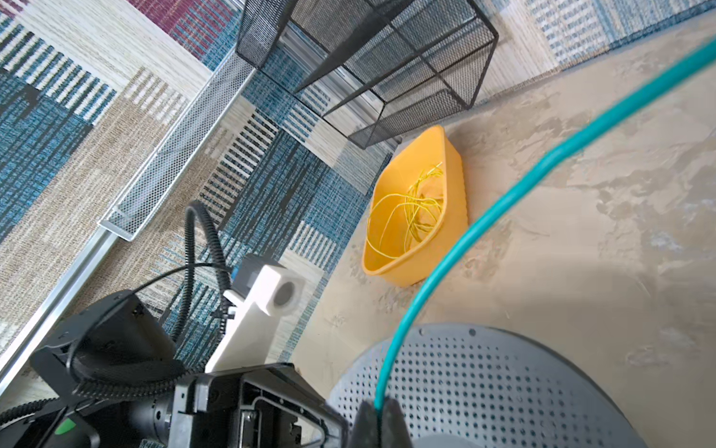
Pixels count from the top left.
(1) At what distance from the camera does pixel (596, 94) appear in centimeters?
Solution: 37.3
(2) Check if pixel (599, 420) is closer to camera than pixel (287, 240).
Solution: yep
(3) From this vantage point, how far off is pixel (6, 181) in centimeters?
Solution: 56.1
